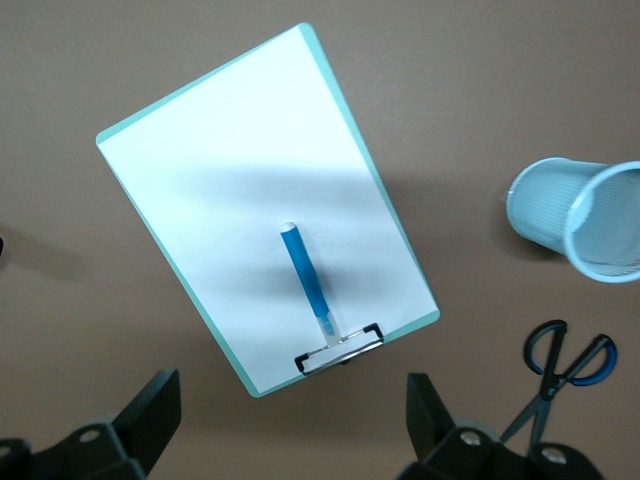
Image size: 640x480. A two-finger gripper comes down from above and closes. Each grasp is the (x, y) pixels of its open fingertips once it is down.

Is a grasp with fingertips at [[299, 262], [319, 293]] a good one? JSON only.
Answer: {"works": false, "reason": "too_narrow"}

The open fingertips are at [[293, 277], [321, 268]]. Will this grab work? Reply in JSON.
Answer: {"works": true}

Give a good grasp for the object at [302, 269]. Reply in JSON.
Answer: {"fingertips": [[291, 284], [327, 272]]}

